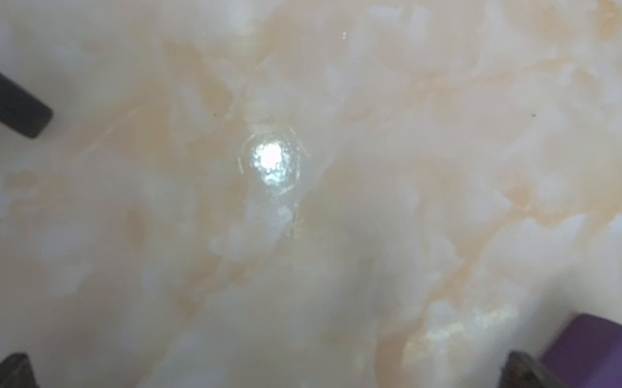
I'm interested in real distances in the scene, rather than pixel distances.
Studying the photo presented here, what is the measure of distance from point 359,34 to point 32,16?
80 mm

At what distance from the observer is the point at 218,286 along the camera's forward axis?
113 mm

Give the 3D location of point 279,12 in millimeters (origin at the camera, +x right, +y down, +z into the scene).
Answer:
(-8, -44, 116)

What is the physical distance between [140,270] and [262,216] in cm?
3.0

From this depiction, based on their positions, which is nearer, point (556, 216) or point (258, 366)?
point (258, 366)

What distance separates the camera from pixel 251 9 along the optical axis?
0.11 meters

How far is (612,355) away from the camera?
12.5cm

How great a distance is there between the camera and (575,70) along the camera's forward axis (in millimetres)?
141

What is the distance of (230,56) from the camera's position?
113 mm

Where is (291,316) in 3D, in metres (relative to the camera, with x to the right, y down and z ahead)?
(-0.005, 0.026, 0.118)

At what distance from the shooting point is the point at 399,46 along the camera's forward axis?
0.12 m

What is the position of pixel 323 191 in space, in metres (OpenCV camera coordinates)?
(0.002, -0.001, 0.120)

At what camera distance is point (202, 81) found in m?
0.11

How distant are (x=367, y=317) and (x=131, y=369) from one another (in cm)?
5.6

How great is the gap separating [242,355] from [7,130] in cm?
7.1

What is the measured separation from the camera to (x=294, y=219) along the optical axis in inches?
4.64

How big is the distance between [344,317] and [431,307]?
0.075 feet

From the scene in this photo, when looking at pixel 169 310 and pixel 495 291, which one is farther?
pixel 495 291

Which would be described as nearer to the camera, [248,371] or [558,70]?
[248,371]

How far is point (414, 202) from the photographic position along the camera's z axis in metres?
0.13

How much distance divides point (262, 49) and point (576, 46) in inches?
3.66
